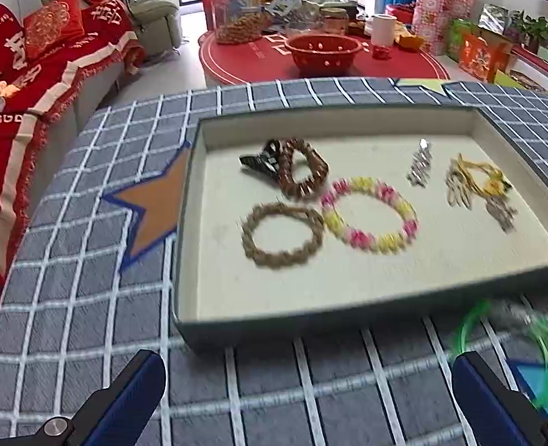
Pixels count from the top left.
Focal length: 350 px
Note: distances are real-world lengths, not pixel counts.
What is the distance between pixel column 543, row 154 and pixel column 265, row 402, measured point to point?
Just about 39.7 cm.
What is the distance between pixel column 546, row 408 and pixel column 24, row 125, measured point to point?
Just about 122.4 cm.
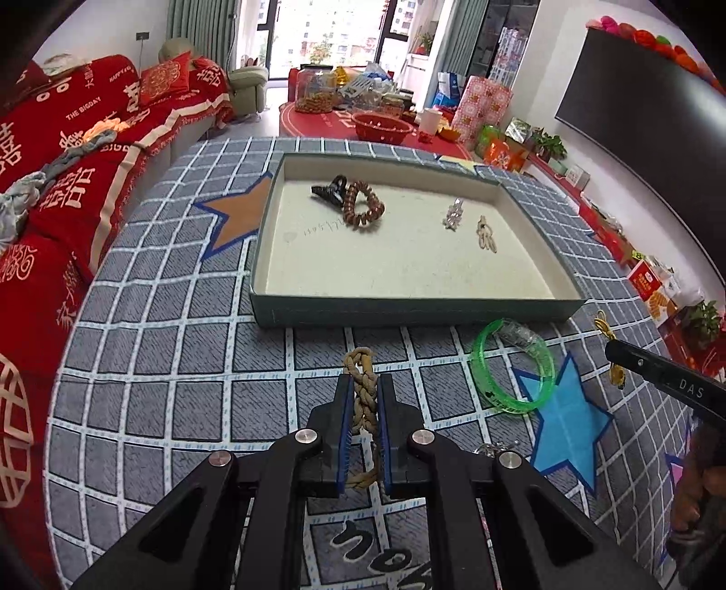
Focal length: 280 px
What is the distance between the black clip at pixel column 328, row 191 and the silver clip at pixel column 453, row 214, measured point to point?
Just about 13.8 cm.
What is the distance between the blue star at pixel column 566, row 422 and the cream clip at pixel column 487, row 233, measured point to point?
Just about 21.5 cm.
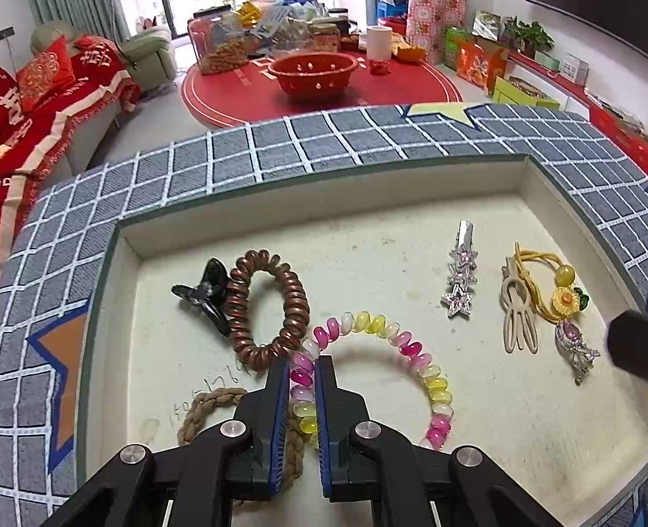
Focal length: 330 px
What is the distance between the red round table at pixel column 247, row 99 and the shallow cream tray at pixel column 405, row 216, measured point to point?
Just about 58.9 cm.
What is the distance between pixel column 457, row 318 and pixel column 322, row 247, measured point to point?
Just about 8.4 cm.
